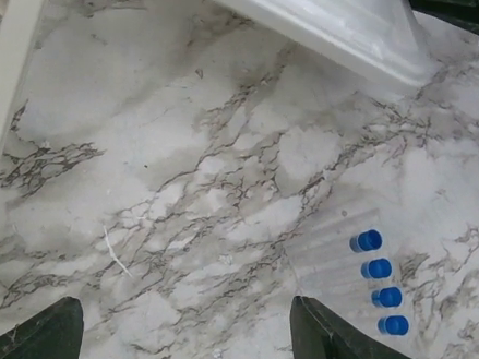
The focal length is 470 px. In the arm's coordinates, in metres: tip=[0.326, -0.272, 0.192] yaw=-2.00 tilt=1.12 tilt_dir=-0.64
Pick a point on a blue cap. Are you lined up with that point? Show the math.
Blue cap: pixel (392, 324)
Where the gripper would land if it went straight down: (87, 326)
Offset right in the picture ≈ 0.177 m
Offset up in the picture ≈ 0.000 m
Picture right, in the arm's axes = (cos(yaw), sin(yaw)) = (cos(-2.00), sin(-2.00)) = (-0.416, -0.909)
Picture up, in the arm's axes = (-sin(yaw), cos(yaw)) = (0.909, -0.416)
Move = offset right × picture right + offset up × picture up = 0.177 × (-0.416, -0.909) + 0.000 × (0.909, -0.416) = (-0.074, -0.161) m
Goal = tip + move = (0.326, -0.272) + (-0.074, -0.161) = (0.252, -0.433) m
Distance to move = √((-0.074)² + (-0.161)²) = 0.177 m
Lined up (within 0.02 m)? 0.177 ≥ 0.02, so no
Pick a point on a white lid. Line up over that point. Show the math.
White lid: pixel (344, 18)
Where the gripper would land if it went straight down: (87, 326)
Offset right in the picture ≈ 0.140 m
Offset up in the picture ≈ 0.201 m
Picture right, in the arm's axes = (cos(yaw), sin(yaw)) = (cos(-2.00), sin(-2.00)) = (-0.416, -0.909)
Picture up, in the arm's axes = (-sin(yaw), cos(yaw)) = (0.909, -0.416)
Move = offset right × picture right + offset up × picture up = 0.140 × (-0.416, -0.909) + 0.201 × (0.909, -0.416) = (0.124, -0.211) m
Goal = tip + move = (0.326, -0.272) + (0.124, -0.211) = (0.450, -0.483) m
Distance to move = √(0.124² + (-0.211)²) = 0.245 m
Lined up before the move (within 0.02 m)? 0.245 ≥ 0.02, so no
